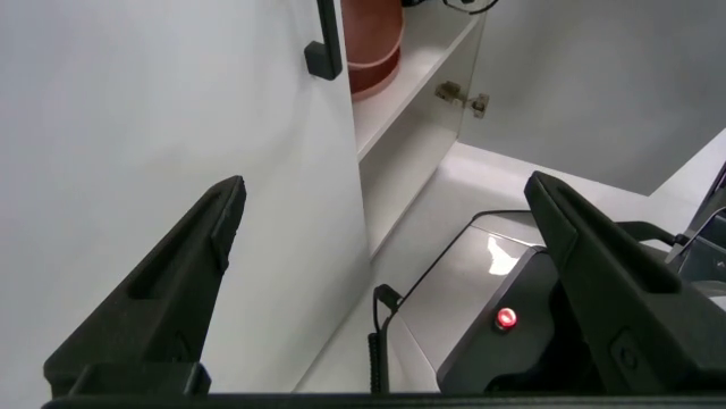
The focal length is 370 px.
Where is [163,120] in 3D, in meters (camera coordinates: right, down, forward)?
(-0.088, -0.039, 0.164)

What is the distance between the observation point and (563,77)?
2.023ft

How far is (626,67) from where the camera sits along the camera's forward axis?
0.56 meters

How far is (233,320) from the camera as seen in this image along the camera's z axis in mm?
293

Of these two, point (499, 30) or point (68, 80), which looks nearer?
point (68, 80)

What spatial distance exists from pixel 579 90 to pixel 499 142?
0.19 m

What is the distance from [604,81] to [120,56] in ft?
2.21

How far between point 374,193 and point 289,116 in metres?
0.51

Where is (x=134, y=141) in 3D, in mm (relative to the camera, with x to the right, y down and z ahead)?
(-96, -29, 156)

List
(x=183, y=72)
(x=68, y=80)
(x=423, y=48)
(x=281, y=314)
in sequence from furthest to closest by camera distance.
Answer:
(x=423, y=48)
(x=281, y=314)
(x=183, y=72)
(x=68, y=80)

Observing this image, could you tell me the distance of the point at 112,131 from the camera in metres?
0.15

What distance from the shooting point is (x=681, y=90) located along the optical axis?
0.55 meters

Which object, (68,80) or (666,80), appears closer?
(68,80)

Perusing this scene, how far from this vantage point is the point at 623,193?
34.23 inches

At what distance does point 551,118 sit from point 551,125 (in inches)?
0.62

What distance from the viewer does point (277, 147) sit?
242 millimetres

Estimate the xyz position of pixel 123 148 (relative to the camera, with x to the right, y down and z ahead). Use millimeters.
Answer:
(-99, -25, 153)

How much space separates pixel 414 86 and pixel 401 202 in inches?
11.14

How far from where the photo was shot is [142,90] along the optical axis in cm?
14.9

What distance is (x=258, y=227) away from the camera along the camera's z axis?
0.869 ft

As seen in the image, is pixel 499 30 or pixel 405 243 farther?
pixel 405 243

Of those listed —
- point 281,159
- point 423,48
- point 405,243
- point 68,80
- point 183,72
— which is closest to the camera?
point 68,80

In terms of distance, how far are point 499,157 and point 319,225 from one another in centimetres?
71.9
